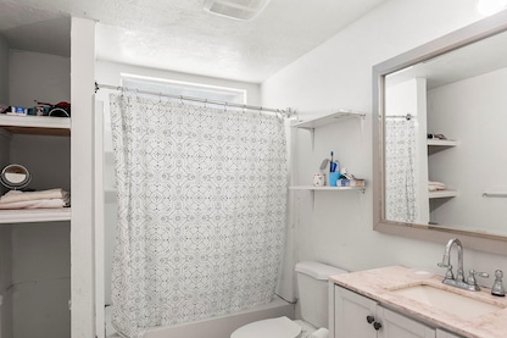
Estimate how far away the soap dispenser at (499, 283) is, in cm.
139.0
